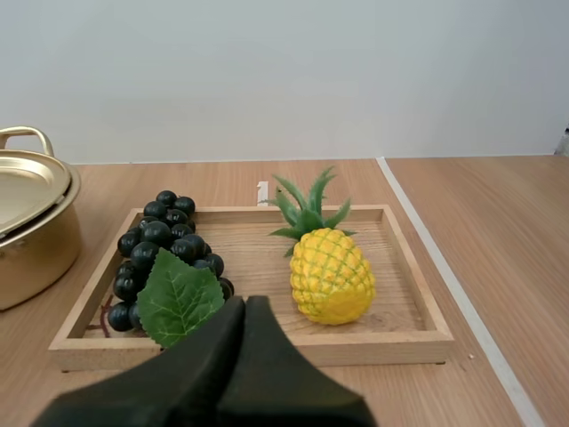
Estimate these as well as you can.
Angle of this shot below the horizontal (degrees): 35
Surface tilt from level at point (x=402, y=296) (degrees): 1
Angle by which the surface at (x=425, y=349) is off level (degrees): 86
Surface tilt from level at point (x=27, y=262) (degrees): 78
